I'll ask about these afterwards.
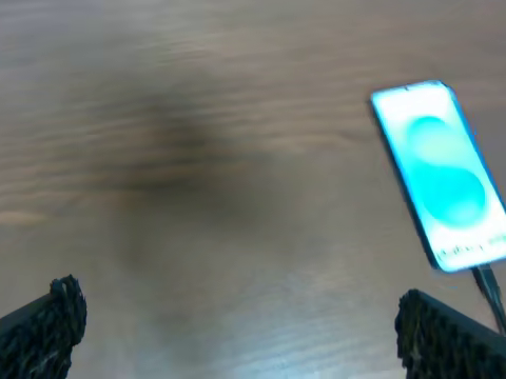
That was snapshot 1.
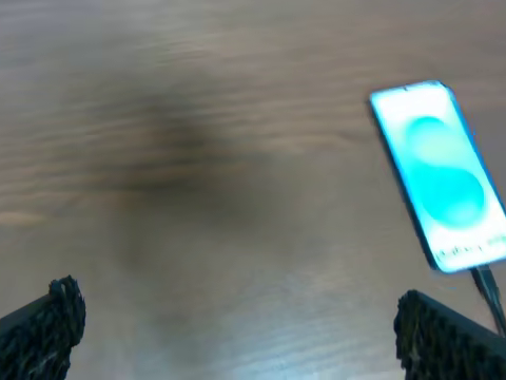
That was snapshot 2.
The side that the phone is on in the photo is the right.
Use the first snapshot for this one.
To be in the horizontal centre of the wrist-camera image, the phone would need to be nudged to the left.
